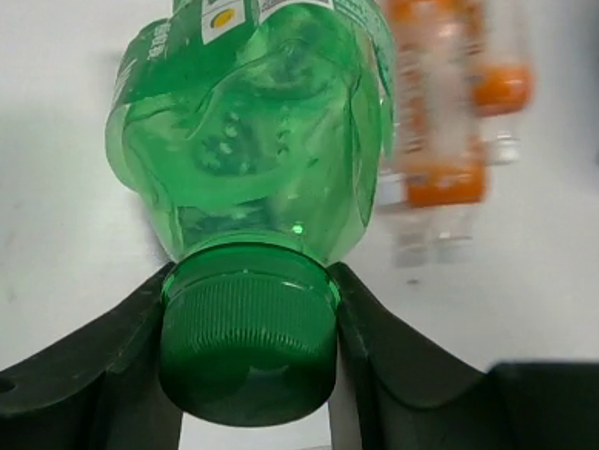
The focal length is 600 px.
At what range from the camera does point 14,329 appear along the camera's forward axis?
0.354 m

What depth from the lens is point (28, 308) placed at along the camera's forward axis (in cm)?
35.8

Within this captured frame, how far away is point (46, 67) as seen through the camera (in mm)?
372

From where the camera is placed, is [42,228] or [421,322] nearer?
[42,228]

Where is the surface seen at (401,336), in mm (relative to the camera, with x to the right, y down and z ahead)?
(16, 17, 95)

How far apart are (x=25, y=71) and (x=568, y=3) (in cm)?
51.1

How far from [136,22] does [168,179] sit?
12.47 inches

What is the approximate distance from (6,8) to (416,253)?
0.343 metres

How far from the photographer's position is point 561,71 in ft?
1.907

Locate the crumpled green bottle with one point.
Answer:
(253, 114)

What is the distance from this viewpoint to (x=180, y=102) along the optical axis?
125 millimetres

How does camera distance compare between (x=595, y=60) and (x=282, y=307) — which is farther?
(x=595, y=60)

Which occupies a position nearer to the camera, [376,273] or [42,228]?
[42,228]

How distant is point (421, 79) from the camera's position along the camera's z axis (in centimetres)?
44.5

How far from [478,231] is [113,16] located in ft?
1.108

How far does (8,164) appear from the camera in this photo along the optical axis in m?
0.358

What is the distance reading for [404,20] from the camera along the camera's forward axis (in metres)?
0.450

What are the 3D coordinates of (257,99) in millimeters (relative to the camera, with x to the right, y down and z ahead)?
(-8, -25, 119)
